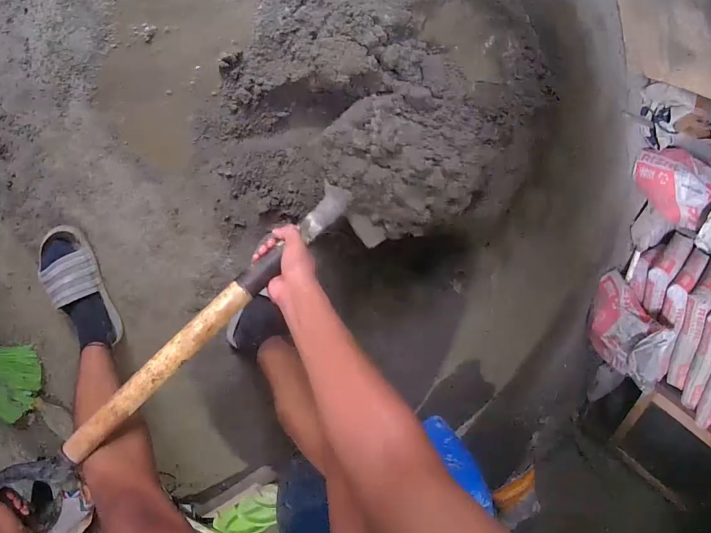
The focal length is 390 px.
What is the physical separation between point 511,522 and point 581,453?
650 mm

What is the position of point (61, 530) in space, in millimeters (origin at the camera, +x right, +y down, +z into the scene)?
(-781, 734, 656)

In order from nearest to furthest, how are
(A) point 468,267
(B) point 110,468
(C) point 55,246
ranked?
(B) point 110,468, (C) point 55,246, (A) point 468,267

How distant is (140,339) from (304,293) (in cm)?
48.1

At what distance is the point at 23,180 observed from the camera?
0.486m

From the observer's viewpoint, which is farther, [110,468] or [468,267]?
[468,267]

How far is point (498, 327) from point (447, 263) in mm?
430

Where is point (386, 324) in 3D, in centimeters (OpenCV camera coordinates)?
(8.4, 15.3, 104.0)

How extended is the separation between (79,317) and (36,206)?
0.235 m

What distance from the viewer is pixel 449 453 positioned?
1.162m

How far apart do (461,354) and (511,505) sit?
160.4cm

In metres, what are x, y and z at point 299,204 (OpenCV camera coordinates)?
(-0.107, -0.121, 0.751)

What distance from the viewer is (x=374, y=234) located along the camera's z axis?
676 millimetres

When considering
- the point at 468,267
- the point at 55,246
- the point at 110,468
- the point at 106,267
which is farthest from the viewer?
the point at 468,267

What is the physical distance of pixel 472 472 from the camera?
118.0cm

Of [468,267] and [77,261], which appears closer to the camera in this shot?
[77,261]

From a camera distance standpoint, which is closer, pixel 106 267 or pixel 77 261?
pixel 77 261

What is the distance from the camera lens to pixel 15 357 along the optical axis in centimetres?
59.8

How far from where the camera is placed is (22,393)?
0.642m

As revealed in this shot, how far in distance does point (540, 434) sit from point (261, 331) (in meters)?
1.807

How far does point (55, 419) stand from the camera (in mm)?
703

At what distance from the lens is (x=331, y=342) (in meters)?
0.448

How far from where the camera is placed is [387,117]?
55.4cm
